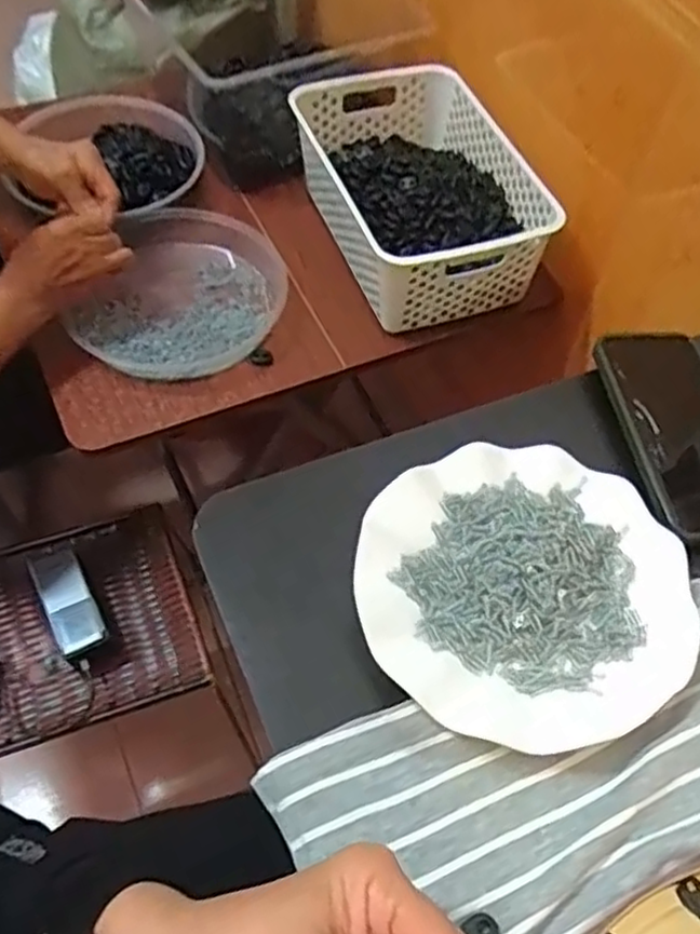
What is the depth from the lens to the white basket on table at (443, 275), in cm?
83.6
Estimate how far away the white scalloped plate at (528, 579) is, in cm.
41.8
